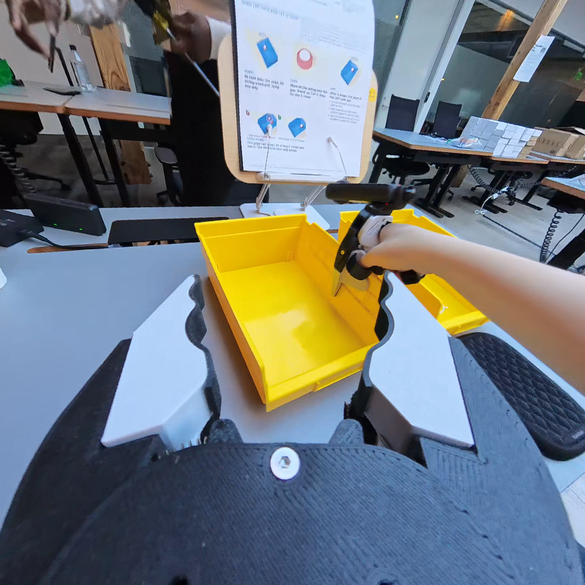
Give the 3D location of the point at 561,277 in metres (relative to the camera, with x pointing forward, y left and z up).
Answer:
(0.202, -0.221, 0.013)

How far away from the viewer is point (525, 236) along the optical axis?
119.09 inches

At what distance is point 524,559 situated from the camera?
0.136ft

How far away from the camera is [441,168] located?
9.569ft

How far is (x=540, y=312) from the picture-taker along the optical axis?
0.204 meters

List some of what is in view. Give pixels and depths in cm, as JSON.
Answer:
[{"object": "worktop", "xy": [79, 316], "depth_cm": 35.2}, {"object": "printed instruction sheet", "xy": [302, 85], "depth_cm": 47.8}, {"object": "wooden easel", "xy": [228, 126], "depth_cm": 46.1}, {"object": "wooden post", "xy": [519, 63], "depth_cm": 323.9}]

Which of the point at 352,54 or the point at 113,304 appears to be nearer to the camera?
the point at 113,304

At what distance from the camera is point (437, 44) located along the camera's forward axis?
156.62 inches

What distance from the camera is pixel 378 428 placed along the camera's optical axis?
72 mm

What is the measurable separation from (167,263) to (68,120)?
1765 millimetres

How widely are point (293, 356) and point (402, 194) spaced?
0.855 feet

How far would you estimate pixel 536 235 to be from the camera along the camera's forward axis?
311.2 cm

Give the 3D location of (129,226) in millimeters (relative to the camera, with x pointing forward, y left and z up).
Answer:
(539, 357, 144)

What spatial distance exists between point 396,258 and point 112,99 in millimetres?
2023

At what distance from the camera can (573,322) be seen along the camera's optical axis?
0.188 m

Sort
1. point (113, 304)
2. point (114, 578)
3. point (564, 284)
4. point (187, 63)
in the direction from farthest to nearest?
point (187, 63) → point (113, 304) → point (564, 284) → point (114, 578)

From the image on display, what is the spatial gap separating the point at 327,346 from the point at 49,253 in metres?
0.514

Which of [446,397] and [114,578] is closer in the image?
[114,578]
